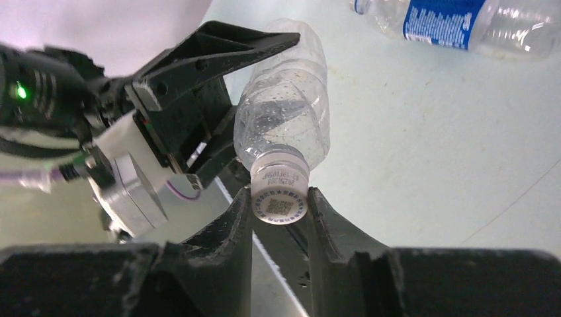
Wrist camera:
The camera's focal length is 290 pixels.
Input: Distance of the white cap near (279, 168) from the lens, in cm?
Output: 13.8 cm
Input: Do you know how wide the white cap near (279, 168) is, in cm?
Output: 2.7 cm
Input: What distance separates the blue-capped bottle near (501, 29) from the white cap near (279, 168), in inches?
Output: 11.1 in
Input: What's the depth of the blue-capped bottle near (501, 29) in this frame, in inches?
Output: 10.6 in
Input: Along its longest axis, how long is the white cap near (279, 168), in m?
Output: 0.038 m
